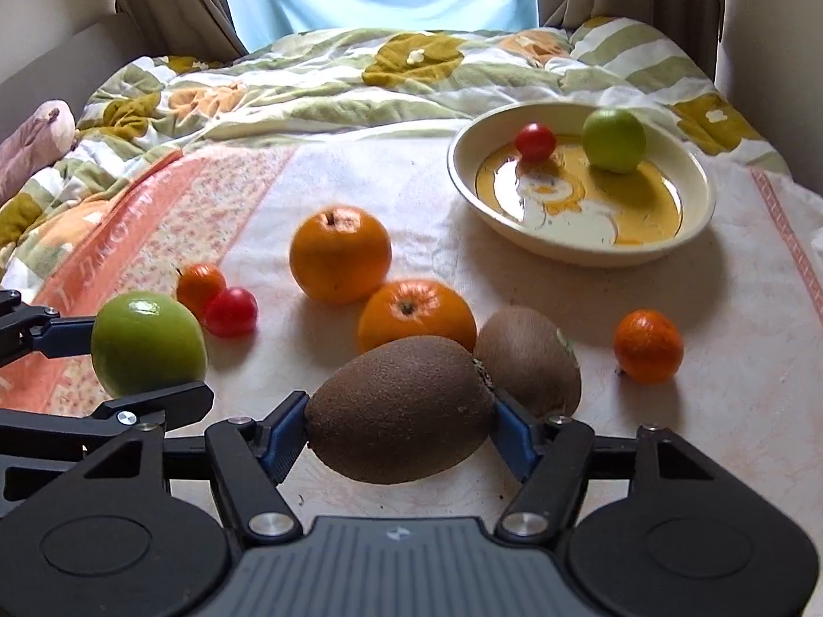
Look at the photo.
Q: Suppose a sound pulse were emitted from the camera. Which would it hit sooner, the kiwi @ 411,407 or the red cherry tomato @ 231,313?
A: the kiwi
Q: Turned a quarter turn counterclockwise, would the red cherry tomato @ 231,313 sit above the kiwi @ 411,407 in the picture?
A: no
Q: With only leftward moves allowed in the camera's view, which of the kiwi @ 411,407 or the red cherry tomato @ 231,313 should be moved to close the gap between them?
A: the kiwi
